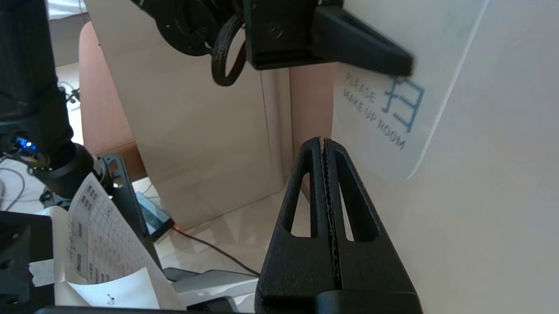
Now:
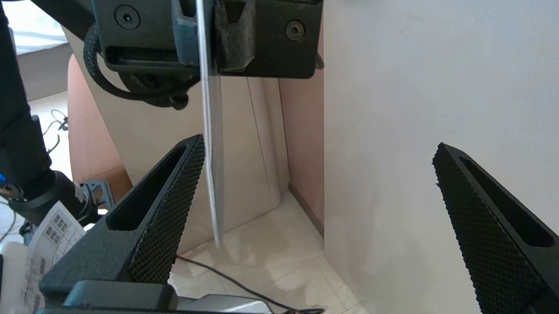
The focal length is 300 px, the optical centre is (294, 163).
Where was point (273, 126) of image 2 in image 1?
[281, 112]
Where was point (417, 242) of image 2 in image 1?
[414, 232]
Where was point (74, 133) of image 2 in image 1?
[86, 106]
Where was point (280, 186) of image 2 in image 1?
[283, 171]
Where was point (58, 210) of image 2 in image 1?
[91, 180]
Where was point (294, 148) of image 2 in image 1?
[300, 136]
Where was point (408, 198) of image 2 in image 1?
[409, 190]
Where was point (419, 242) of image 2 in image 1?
[416, 233]
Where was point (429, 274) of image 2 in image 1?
[422, 263]
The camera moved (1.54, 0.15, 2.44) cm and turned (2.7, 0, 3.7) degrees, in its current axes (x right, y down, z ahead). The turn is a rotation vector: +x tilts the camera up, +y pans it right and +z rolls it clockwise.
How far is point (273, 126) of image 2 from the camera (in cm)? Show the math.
In image 1: (281, 112)
Lens distortion: small
Without the rotation = (281, 112) rotated by (-2.7, 0, -3.7) degrees = (278, 127)
Parallax in x = 278 − 273 = 5 px, too small to triangulate
Depth by eye ≈ 93.5 cm
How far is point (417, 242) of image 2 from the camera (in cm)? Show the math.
In image 1: (414, 232)
Lens distortion: small
Without the rotation = (414, 232) rotated by (-2.7, 0, -3.7) degrees = (420, 239)
Parallax in x = 420 − 417 = 3 px, too small to triangulate
Depth by eye ≈ 46.7 cm
